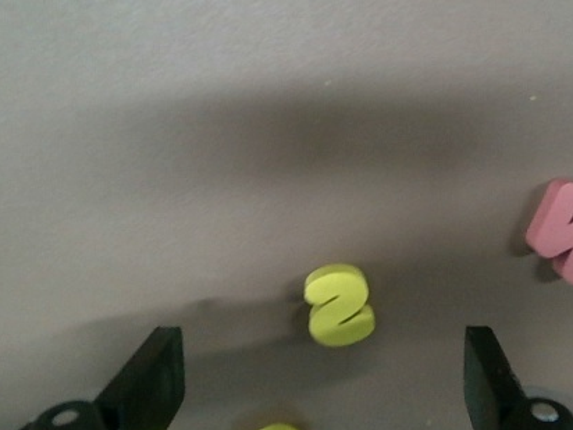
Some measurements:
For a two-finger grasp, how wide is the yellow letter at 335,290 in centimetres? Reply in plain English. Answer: I'd put it at 1.6 cm.
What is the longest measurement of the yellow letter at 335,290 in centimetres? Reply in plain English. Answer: Around 2.6 cm, longest side.
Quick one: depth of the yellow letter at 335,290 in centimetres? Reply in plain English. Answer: Maybe 16.6 cm.
